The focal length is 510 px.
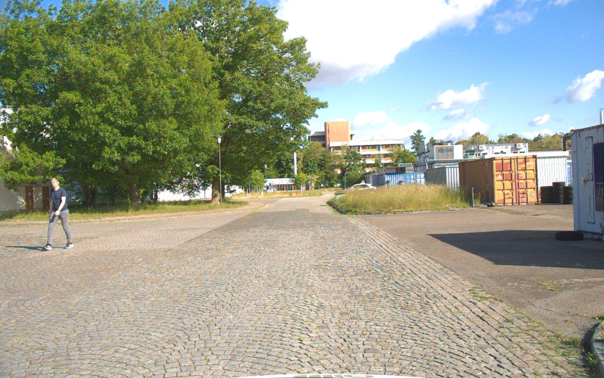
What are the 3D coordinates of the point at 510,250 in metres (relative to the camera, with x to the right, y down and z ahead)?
(4.35, 1.32, 10.85)

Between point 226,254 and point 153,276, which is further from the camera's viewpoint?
point 226,254

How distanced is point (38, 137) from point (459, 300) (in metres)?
29.1

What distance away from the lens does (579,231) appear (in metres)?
12.4

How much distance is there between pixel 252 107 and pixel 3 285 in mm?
34367

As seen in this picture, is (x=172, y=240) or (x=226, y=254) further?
(x=172, y=240)

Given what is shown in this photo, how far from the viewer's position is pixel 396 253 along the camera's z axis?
37.7ft

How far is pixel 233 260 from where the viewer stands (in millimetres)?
10997

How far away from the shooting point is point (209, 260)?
11.3 metres

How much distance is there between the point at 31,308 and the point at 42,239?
1286 centimetres

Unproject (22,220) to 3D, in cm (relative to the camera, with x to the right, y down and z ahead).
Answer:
(-1638, 190, 2925)

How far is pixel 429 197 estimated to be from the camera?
27.7m

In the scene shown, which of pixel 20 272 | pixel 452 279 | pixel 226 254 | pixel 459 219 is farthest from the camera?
pixel 459 219

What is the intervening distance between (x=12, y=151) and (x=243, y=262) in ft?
93.3

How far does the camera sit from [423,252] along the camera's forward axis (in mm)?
11624

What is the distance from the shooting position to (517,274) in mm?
8232

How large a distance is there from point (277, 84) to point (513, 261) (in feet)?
117

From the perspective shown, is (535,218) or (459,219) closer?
(535,218)

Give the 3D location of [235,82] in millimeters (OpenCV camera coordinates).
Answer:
(-5623, -7805, 40201)

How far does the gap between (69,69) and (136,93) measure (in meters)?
5.78

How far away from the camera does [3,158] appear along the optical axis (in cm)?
3164

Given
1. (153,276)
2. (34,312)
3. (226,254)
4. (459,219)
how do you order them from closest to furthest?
(34,312), (153,276), (226,254), (459,219)

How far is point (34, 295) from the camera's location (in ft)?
25.7
